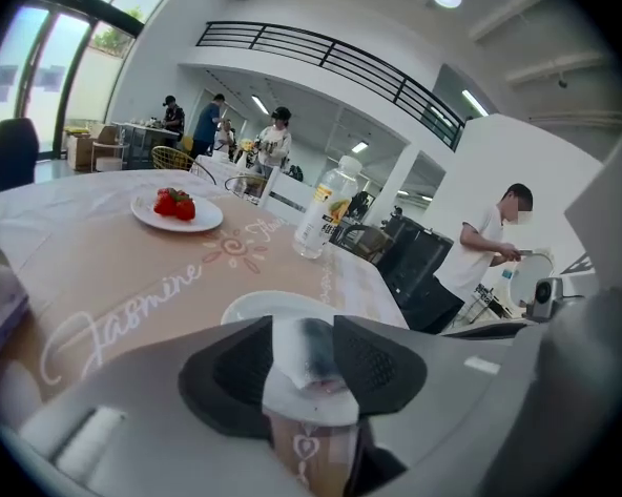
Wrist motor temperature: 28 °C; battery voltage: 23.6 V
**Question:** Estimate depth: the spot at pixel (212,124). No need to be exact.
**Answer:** Its depth is about 2.0 meters.

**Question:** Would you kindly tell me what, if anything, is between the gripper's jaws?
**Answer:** A whitish, partly see-through item

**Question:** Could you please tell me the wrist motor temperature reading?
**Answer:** 28 °C

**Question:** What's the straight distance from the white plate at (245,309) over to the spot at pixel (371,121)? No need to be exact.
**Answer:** roughly 3.4 meters

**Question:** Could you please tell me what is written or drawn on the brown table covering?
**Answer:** It has white lettering that includes the word "Jasmine", along with a reddish sun-like drawing.

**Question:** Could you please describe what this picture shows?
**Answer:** A gripper reaches over a table with white plates, some red food and a bottle, while several people stand in a bright, white-walled room behind it.

